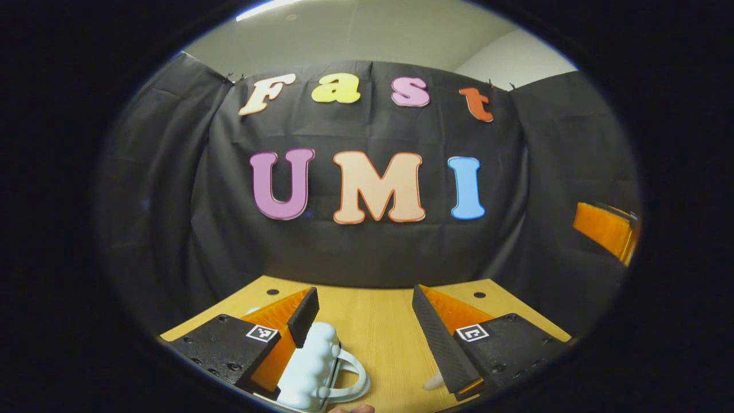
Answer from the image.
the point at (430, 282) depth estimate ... 70.3 centimeters
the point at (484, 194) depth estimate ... 67.0 centimeters
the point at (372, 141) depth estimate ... 64.3 centimeters
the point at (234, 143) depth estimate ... 63.3 centimeters
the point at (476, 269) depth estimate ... 69.3 centimeters
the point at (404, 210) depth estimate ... 67.4 centimeters
